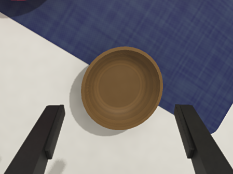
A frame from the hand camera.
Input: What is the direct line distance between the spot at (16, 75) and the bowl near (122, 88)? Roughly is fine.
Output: About 4 inches.
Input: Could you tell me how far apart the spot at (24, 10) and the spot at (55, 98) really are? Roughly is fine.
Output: About 3 inches.
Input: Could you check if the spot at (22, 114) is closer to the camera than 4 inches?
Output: No.
